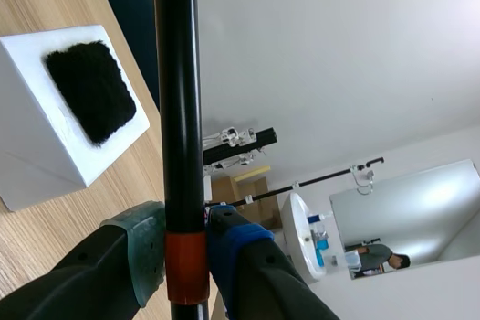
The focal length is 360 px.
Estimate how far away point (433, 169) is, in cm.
229.9
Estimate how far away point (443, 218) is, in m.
2.242
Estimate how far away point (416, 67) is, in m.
1.691
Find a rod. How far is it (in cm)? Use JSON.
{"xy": [176, 25], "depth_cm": 9.9}
